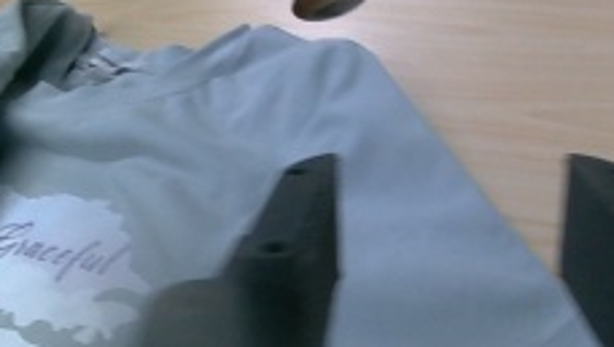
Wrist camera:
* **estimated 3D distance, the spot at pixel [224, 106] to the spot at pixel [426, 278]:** 14.6 centimetres
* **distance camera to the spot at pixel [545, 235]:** 19.4 centimetres
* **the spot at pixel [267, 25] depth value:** 32.6 centimetres
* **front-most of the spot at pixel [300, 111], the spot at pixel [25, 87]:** The spot at pixel [300, 111]
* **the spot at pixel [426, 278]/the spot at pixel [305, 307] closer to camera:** The spot at pixel [305, 307]
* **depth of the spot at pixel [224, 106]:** 29.8 centimetres
